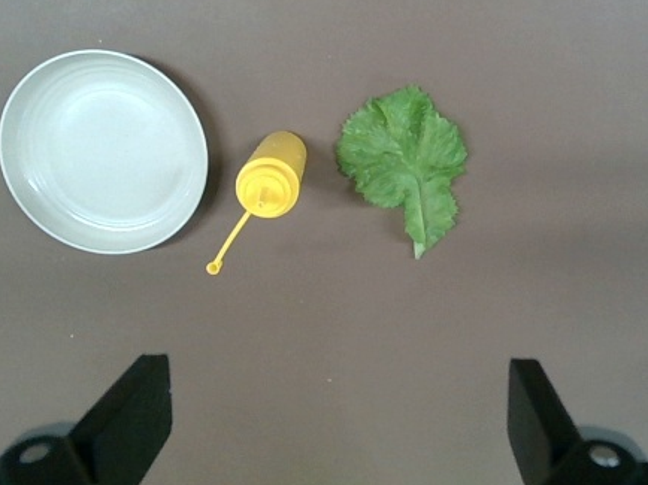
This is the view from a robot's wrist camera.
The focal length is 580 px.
1. Which sideways nudge to the yellow squeeze bottle near column 273, row 173 is the risky one with the green lettuce leaf near column 405, row 161 nearby, right or left from the camera's view?
right
2. Horizontally in the camera view, the space between the green lettuce leaf near column 405, row 161 and the yellow squeeze bottle near column 273, row 173 lies on which side of the yellow squeeze bottle near column 273, row 173, right or left?
right
